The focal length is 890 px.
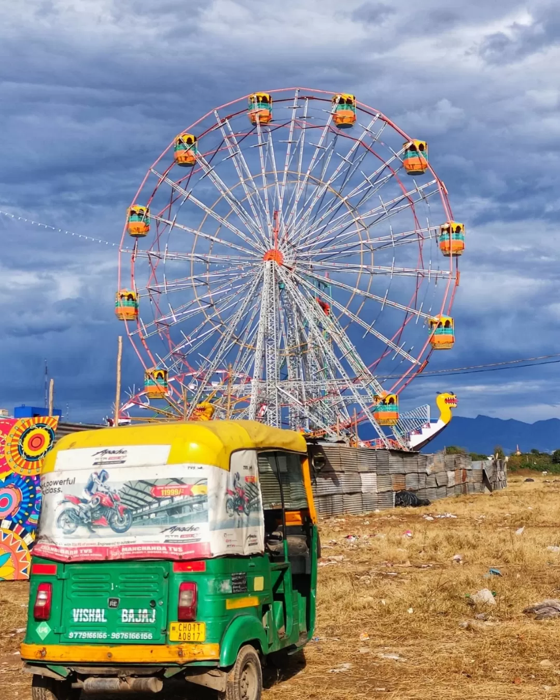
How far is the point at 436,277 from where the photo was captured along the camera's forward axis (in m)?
34.8

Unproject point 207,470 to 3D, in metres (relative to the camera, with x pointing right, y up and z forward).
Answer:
(-0.55, -0.92, 6.80)

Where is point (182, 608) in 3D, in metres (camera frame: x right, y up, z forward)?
(-0.71, -1.89, 6.51)

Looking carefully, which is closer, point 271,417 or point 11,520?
point 11,520

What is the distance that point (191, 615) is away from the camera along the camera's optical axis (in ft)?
21.3

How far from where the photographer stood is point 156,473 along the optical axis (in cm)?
689

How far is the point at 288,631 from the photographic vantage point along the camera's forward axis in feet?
26.5

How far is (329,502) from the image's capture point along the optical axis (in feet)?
89.1

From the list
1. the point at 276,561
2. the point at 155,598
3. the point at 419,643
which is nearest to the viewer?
the point at 155,598

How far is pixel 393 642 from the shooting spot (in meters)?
10.0

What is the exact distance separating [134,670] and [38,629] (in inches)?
33.1

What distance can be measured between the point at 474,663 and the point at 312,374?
2902 cm

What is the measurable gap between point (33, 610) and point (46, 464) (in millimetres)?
1168

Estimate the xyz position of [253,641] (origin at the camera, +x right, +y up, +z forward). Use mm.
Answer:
(-212, -2359, 7234)

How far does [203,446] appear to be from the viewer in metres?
6.88

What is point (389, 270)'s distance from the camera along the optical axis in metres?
35.0

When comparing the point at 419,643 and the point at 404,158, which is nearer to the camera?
the point at 419,643

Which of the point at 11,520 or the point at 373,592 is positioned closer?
the point at 373,592

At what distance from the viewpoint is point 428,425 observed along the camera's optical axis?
4688cm

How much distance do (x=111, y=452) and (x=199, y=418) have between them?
2889 cm

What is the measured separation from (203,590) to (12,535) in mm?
9772

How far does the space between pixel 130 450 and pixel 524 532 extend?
50.7ft

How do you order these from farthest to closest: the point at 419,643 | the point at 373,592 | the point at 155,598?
the point at 373,592, the point at 419,643, the point at 155,598
